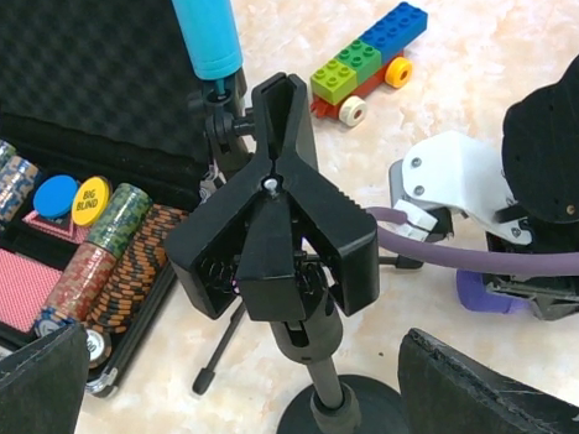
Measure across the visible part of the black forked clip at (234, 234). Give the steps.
True span ≈ 4.3 cm
Endpoints: (173, 266), (333, 184)
Span in pixels = √((333 - 173)² + (266 - 184)²) = 180 px
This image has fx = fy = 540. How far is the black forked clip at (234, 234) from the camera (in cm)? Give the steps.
Depth = focal length · true span / span in pixels = 540 · 4.3 / 180 = 12.9 cm
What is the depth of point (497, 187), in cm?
29.2
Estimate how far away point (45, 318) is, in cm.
46.7
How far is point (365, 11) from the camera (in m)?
0.601
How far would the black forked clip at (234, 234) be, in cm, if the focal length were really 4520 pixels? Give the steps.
Depth = focal length · true span / span in pixels = 4520 · 4.3 / 180 = 108.0 cm
